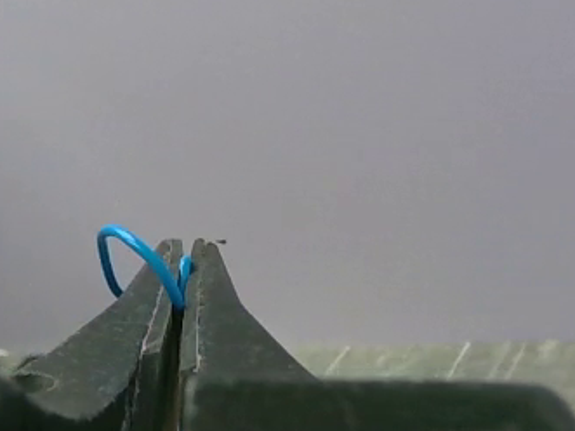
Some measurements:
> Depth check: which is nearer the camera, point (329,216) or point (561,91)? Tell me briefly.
Going with point (561,91).
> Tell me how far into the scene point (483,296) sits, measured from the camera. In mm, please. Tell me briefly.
That's 842 mm.
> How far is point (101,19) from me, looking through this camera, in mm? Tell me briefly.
Its depth is about 815 mm.
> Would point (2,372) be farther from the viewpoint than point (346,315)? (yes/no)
yes
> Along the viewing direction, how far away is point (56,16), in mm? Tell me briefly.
Looks like 830 mm.
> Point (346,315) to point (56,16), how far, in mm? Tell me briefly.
About 536 mm, straight-line.
